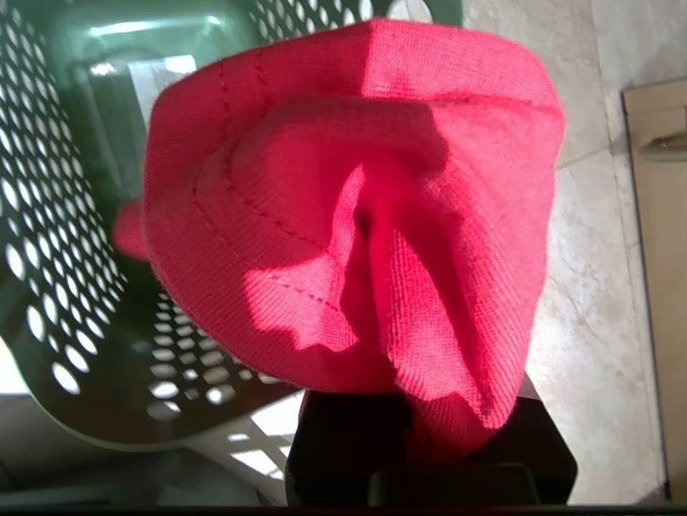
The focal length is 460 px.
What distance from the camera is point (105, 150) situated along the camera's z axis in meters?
0.523

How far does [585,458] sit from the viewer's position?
84.7cm

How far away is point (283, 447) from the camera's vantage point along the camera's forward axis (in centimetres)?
68.8

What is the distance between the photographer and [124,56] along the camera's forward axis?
0.524m

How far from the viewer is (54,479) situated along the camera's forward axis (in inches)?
23.23

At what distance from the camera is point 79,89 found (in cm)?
50.2

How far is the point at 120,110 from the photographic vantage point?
0.532 metres
